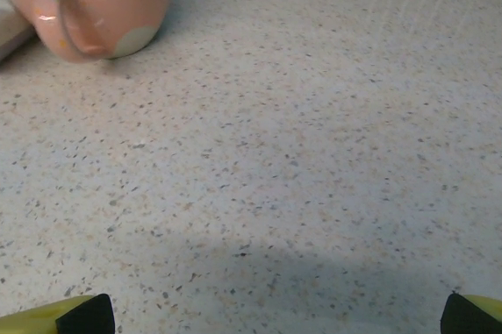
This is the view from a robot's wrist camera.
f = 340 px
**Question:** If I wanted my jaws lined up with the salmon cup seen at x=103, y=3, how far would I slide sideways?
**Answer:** 11.0 cm to the left

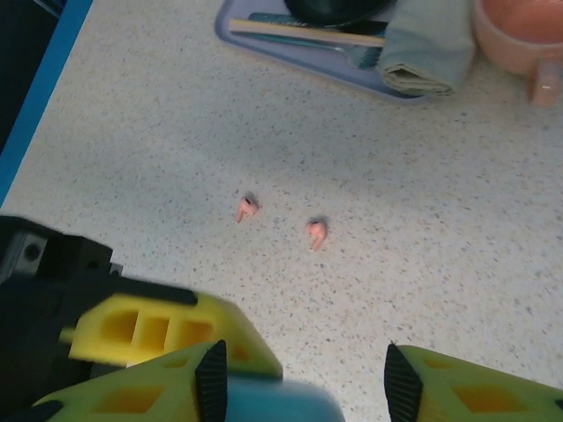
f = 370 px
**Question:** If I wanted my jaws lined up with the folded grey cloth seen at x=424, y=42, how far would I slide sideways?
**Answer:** 11.5 cm to the right

